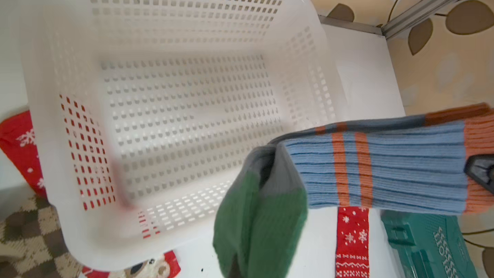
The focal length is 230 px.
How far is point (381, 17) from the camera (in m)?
0.61
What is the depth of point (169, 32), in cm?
31.4
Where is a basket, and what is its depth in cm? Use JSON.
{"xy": [175, 66], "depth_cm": 34.5}
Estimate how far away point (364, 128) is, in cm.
21.9
